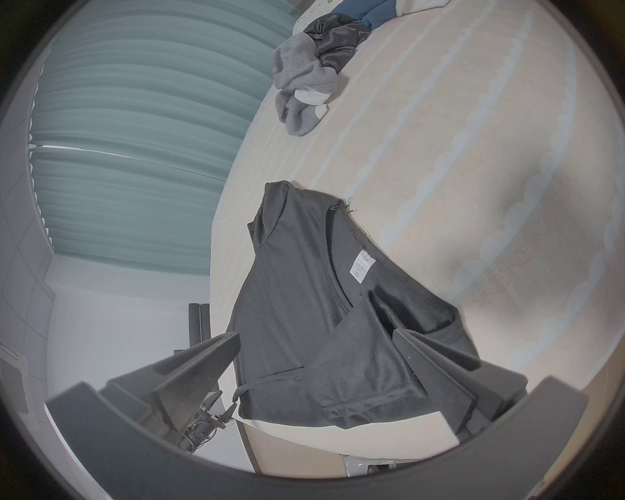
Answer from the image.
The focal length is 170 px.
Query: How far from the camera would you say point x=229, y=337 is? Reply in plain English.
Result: Point x=229, y=337 has a depth from the camera of 80 millimetres.
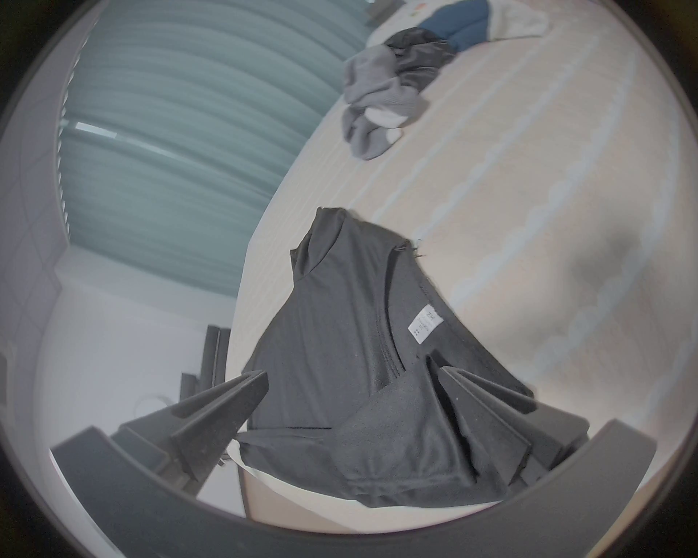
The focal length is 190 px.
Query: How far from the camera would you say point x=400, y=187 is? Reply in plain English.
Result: Point x=400, y=187 has a depth from the camera of 233 millimetres.
